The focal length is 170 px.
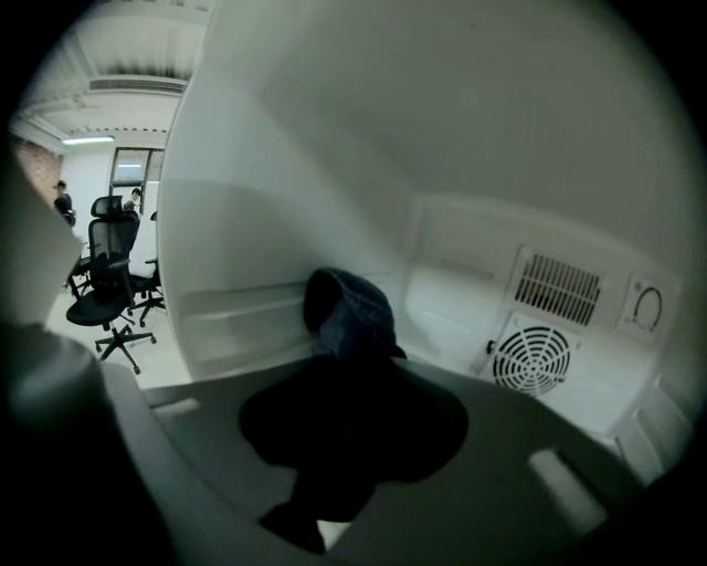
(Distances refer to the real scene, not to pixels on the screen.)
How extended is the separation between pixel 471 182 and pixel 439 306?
0.408 ft

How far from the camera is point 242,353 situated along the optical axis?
8.4 cm

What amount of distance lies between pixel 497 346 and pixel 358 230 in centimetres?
17.1

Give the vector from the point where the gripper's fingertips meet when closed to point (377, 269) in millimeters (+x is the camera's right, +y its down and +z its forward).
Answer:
(29, -59, 56)

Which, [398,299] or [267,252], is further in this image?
[398,299]

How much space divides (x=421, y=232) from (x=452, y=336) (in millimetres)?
118

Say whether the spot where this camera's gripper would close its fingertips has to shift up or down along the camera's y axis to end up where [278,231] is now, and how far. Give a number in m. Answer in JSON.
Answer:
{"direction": "up", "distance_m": 0.076}

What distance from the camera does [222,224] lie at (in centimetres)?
6.2

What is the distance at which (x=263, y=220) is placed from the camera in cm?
7.5

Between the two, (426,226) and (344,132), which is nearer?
(344,132)

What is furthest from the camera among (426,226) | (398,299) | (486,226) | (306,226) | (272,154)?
(398,299)

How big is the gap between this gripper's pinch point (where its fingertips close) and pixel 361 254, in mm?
79

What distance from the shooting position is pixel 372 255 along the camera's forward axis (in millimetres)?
152

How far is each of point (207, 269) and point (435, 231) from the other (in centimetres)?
18.7

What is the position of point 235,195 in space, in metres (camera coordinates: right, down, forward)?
(-0.054, -0.036, 0.062)

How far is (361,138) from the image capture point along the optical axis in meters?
0.09

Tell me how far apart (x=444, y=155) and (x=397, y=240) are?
0.10 meters

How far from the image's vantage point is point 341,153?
0.09 m

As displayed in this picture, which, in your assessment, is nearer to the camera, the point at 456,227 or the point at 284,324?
the point at 284,324

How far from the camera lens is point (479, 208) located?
12.9 centimetres

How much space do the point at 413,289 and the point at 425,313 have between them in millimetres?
31

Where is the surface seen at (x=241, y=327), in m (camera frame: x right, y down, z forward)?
(-0.064, 0.030, 0.081)

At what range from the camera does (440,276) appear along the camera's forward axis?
164mm

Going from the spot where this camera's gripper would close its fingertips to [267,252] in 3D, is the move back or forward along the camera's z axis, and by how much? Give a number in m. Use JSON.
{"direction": "back", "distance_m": 0.025}

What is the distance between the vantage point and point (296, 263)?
9.7 centimetres

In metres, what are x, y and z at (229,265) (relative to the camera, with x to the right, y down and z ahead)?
(-0.060, -0.004, 0.069)

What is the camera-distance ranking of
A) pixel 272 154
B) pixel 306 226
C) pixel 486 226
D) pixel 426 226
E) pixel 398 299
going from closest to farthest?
pixel 272 154, pixel 306 226, pixel 486 226, pixel 426 226, pixel 398 299
